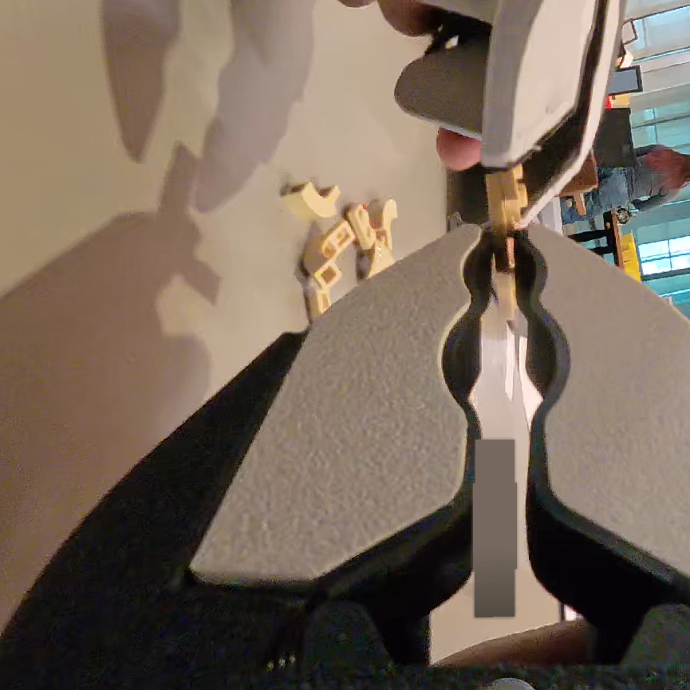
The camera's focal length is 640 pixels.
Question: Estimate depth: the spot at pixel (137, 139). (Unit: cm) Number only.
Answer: 16.2

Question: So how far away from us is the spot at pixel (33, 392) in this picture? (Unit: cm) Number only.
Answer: 13.3

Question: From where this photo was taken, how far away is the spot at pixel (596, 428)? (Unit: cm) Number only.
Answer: 7.6

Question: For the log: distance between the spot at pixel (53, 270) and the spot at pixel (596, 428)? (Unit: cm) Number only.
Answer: 10.8

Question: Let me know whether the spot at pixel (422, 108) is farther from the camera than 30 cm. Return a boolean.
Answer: False

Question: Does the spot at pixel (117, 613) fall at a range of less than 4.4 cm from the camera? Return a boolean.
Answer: False

